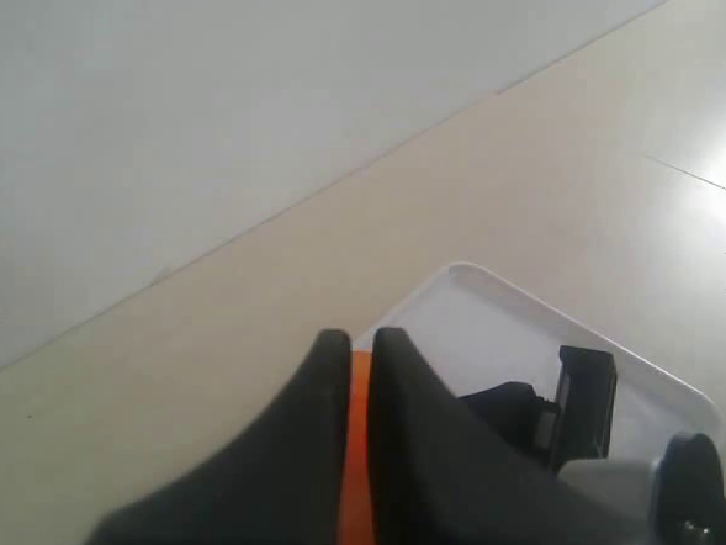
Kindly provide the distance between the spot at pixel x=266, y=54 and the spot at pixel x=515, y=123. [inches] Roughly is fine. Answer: about 15 inches
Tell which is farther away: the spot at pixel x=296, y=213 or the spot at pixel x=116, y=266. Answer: the spot at pixel x=296, y=213
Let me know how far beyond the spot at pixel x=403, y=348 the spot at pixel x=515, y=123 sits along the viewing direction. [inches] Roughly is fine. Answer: about 25 inches
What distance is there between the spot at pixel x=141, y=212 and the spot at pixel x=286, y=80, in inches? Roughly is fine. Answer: about 6 inches
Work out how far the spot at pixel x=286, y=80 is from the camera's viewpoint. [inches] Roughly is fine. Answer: about 20 inches
